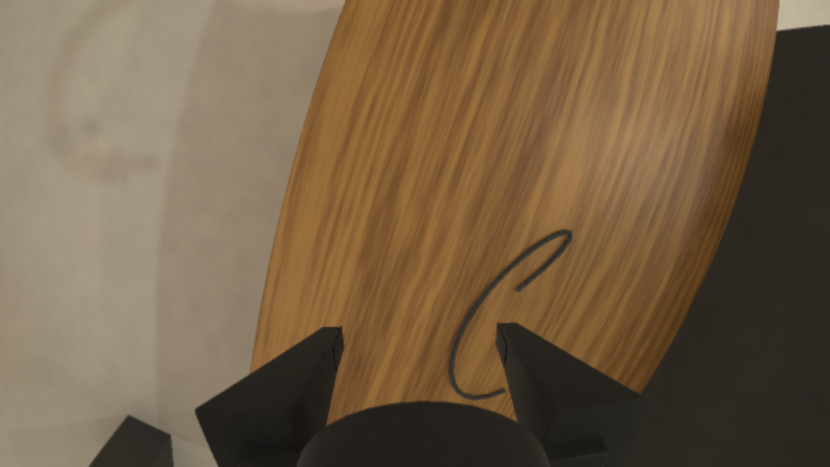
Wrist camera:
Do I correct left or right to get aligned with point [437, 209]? right
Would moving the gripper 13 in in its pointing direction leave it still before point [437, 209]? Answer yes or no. No.
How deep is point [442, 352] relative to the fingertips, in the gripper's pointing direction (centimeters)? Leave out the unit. 23.1
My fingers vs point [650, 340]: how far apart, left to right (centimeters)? 29.6 right
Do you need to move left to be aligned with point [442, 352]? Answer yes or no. No.
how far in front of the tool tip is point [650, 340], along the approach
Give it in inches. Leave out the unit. 9.4
